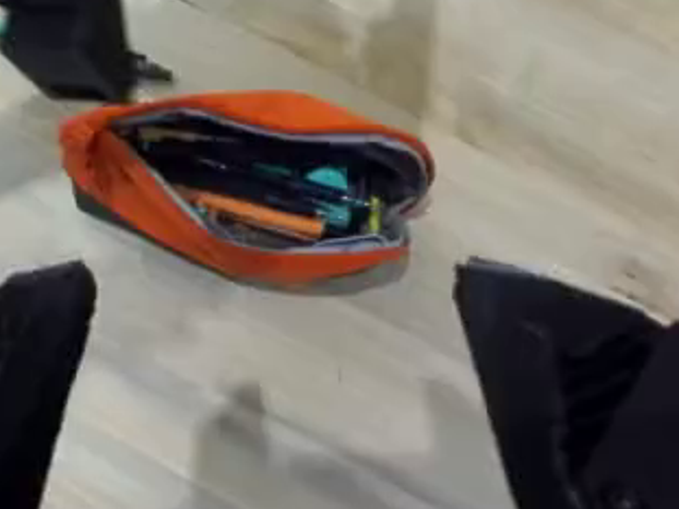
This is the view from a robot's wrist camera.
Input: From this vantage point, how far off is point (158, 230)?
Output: 48.3cm.
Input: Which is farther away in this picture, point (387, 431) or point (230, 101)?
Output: Point (387, 431).
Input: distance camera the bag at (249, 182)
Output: 50.0cm.
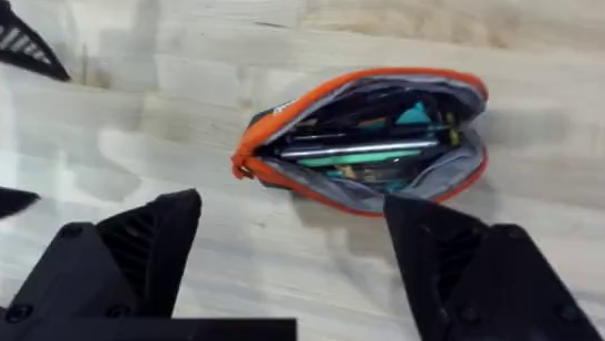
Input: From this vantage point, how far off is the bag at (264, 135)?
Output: 33.8cm.
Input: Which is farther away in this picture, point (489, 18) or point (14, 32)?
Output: Point (489, 18).
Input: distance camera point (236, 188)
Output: 43.8cm.
